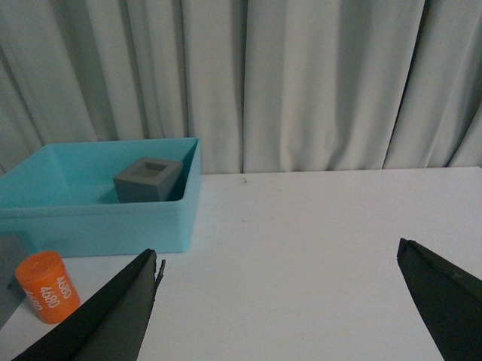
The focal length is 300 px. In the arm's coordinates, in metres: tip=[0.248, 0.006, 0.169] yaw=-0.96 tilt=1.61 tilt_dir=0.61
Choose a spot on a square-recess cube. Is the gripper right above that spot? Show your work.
Square-recess cube: at (153, 180)
Going straight down, the gripper lands: below the image
Offset right in the image ≈ -0.163 m
Offset up in the image ≈ 0.367 m
Image right, in the arm's axes = (cos(yaw), sin(yaw)) = (cos(-0.96), sin(-0.96)) = (0.574, -0.819)
Image up, in the arm's axes = (-sin(yaw), cos(yaw)) = (0.819, 0.574)
Move = offset right × image right + offset up × image up = -0.163 × (0.574, -0.819) + 0.367 × (0.819, 0.574) = (0.207, 0.344) m
Target = tip + move = (0.248, 0.006) + (0.207, 0.344) = (0.455, 0.350) m
Distance to move = √(0.207² + 0.344²) = 0.401 m
Lined up (within 0.02 m)? 0.401 ≥ 0.02, so no
